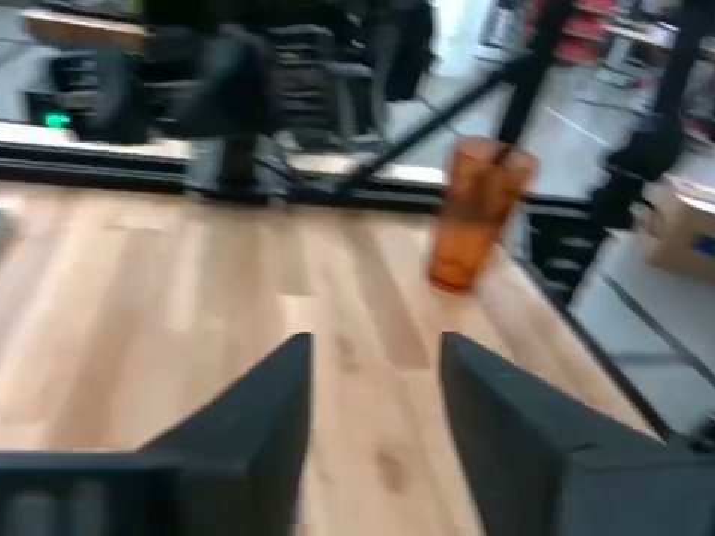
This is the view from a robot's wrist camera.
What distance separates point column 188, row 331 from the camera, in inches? 16.4 inches
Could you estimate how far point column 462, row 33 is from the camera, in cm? 494.5 centimeters
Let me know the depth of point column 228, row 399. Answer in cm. 7.1 centimeters
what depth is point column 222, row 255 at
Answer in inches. 20.5 inches
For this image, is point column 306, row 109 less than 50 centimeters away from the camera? yep
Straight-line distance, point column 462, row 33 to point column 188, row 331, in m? 5.285 meters
